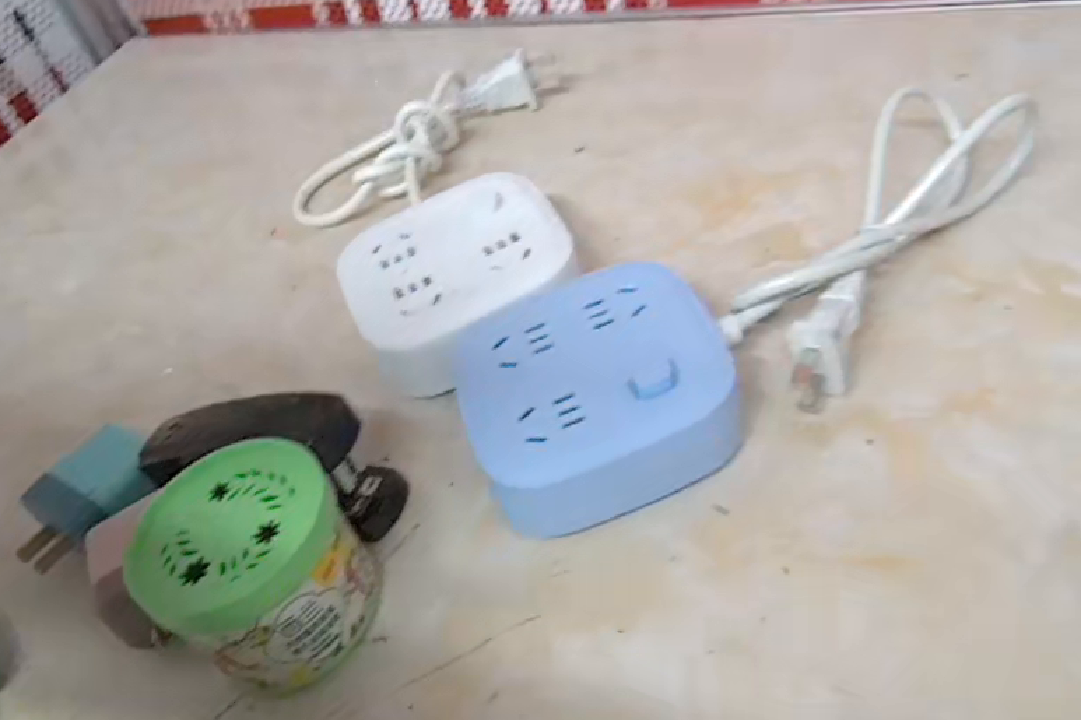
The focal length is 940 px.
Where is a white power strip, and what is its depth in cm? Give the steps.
Position in the image: (441, 266)
Endpoints: (362, 334), (564, 225)
Apparent size = sqrt((564 - 362)**2 + (334 - 225)**2) = 230 px
Real size ~ 9.6 cm
Distance from the camera = focal length * real size / apparent size = 940 * 9.6 / 230 = 39.2 cm
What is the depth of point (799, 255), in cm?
40.8
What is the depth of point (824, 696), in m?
0.277
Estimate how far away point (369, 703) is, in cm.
31.1
